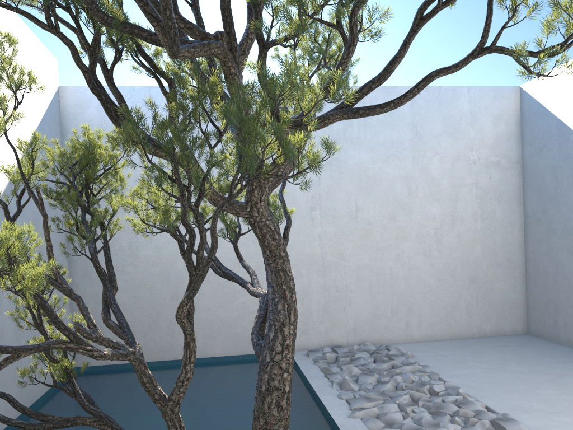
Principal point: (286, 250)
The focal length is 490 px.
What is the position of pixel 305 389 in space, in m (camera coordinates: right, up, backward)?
(0.15, -1.12, -4.02)

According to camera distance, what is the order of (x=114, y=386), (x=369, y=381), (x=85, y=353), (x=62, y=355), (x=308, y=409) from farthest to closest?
(x=114, y=386) → (x=369, y=381) → (x=308, y=409) → (x=62, y=355) → (x=85, y=353)

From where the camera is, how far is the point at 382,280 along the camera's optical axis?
530 cm

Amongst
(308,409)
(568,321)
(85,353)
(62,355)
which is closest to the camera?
(85,353)

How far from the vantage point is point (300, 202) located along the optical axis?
16.9ft

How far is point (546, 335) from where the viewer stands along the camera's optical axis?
522 cm

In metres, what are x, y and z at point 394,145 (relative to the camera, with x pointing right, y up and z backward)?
(1.16, 1.13, -5.29)

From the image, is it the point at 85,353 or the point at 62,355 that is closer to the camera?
the point at 85,353

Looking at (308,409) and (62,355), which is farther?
(308,409)

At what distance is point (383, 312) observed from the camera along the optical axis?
5.31 metres

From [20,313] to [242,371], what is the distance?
101 inches

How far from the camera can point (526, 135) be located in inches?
212

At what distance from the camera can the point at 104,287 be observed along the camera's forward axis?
2.32 metres

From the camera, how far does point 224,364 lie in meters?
4.95

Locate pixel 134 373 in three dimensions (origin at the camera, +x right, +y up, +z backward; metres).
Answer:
(-1.46, -1.17, -4.75)

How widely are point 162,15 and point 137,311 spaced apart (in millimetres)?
4024

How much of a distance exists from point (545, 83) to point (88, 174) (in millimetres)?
4648

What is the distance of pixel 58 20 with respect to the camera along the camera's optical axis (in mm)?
1841

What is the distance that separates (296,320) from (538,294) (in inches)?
161

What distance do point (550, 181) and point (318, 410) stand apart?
3437 mm

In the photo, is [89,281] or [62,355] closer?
[62,355]

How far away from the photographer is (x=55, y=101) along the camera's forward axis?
4.67 meters

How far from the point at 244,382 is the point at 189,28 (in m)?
3.16
